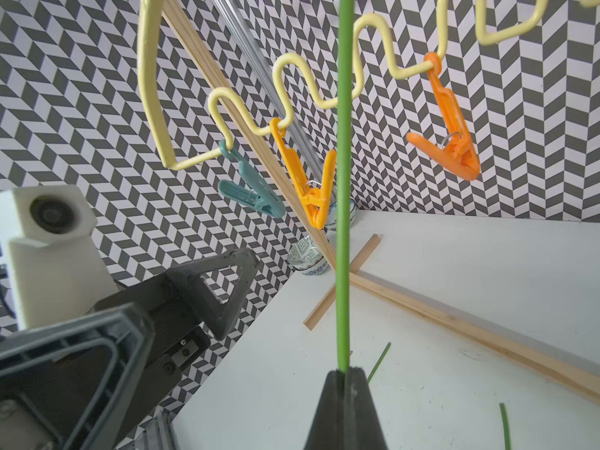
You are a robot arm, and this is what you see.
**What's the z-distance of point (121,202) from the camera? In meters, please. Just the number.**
0.57

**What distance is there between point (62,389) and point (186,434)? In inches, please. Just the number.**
21

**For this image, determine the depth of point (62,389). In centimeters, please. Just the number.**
12

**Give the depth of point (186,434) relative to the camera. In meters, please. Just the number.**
0.53

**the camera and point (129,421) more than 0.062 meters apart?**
yep

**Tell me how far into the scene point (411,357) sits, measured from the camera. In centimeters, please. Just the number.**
37

